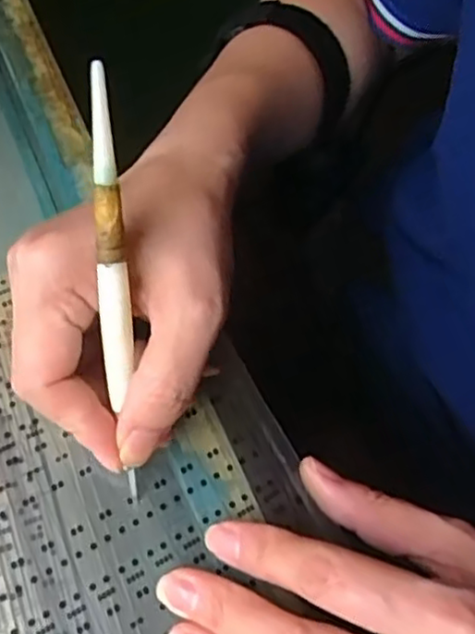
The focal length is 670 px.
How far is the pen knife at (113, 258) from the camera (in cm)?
21.7
